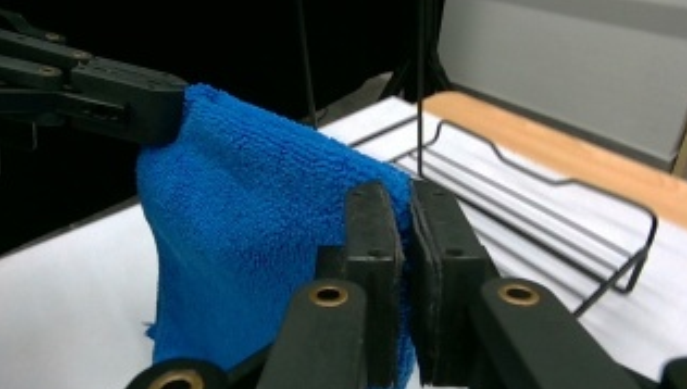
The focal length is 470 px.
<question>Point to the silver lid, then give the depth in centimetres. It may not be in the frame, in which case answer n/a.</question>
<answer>n/a</answer>
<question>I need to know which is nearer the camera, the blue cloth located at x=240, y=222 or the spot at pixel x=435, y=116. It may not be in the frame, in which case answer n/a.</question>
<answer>The blue cloth located at x=240, y=222, it seems.</answer>
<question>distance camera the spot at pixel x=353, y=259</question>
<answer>I'd estimate 7.6 cm.</answer>
